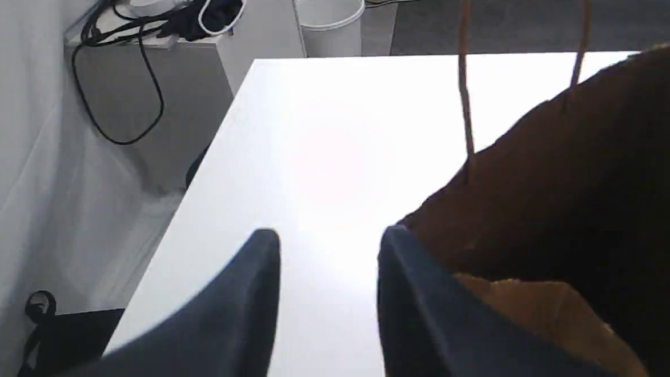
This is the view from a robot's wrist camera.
Question: To center the gripper on the bag at (x=558, y=209), go left or right?
Answer: Right

Question: Looking down the gripper's axis, how far ahead of the tips is the bag at (x=558, y=209) in mm?
Answer: 176 millimeters

